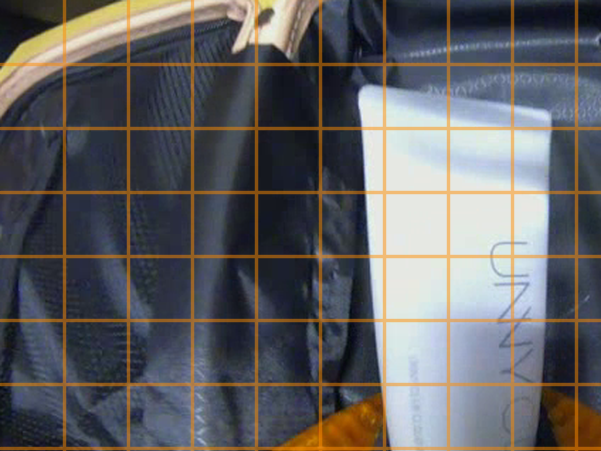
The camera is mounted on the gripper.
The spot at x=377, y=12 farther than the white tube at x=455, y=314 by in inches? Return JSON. {"value_in": 4.8}
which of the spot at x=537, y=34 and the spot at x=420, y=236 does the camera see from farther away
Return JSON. {"value": "spot at x=537, y=34"}
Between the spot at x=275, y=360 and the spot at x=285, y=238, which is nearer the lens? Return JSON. {"value": "spot at x=275, y=360"}
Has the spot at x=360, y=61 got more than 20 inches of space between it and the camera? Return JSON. {"value": false}
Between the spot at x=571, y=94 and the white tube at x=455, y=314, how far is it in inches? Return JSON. {"value_in": 6.5}
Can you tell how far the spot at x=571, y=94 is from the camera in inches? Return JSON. {"value_in": 7.1}
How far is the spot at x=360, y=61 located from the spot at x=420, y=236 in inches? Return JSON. {"value_in": 6.7}
